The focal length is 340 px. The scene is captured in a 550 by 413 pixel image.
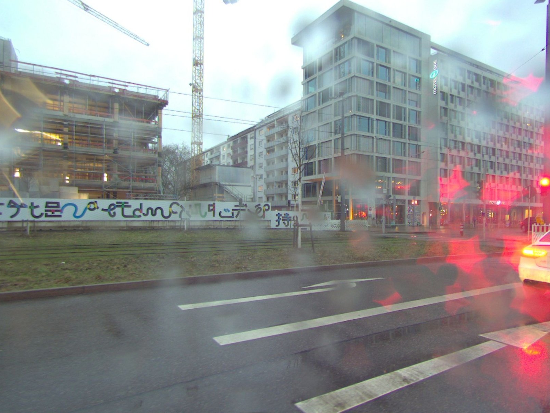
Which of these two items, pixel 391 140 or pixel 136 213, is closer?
pixel 136 213

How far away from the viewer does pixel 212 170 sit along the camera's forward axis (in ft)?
172

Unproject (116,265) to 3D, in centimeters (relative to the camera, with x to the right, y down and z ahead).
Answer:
(-404, 146, 844)

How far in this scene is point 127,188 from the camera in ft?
132

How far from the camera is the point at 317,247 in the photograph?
45.7 ft

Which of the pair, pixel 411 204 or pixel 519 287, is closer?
pixel 519 287

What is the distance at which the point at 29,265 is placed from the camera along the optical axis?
347 inches

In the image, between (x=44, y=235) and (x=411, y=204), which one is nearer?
(x=44, y=235)

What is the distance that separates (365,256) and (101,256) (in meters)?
8.42

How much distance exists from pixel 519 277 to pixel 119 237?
1787 centimetres

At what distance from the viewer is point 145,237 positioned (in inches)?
733

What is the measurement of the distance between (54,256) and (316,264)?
28.1ft

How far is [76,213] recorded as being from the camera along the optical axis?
32.0 m

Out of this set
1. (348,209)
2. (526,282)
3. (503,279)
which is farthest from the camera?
(348,209)

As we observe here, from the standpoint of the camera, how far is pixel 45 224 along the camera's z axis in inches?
1213

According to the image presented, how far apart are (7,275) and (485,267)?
959 cm

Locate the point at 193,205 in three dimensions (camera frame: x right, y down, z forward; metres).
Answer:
(-8.96, -0.13, 36.54)

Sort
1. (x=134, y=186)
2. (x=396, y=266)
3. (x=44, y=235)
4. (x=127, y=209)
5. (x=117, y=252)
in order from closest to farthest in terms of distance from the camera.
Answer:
(x=396, y=266) < (x=117, y=252) < (x=44, y=235) < (x=127, y=209) < (x=134, y=186)

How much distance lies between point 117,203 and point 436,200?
58291 mm

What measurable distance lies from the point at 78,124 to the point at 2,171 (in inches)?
383

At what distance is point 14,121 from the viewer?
34127 millimetres

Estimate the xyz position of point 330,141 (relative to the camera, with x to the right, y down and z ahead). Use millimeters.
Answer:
(9756, -10929, 60294)

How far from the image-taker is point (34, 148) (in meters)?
35.8
